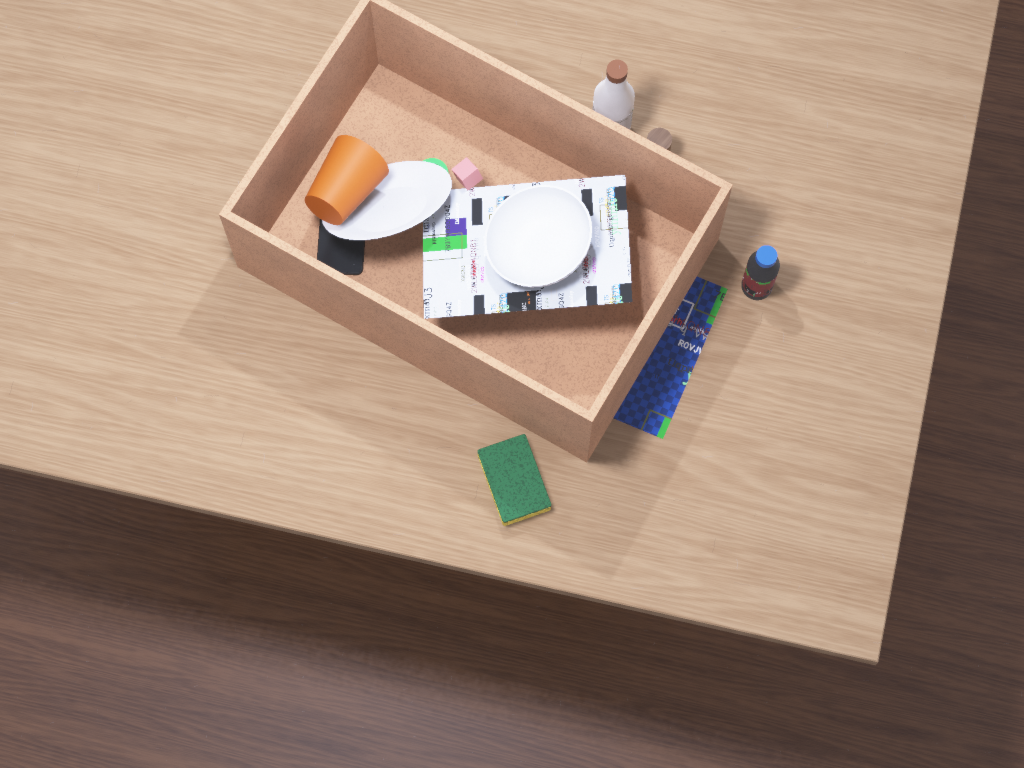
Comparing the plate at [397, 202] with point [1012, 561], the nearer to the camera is the plate at [397, 202].
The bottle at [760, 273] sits 3.18 m from the camera.
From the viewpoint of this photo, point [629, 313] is 3.27 m away.
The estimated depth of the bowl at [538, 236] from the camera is 3.16 m.
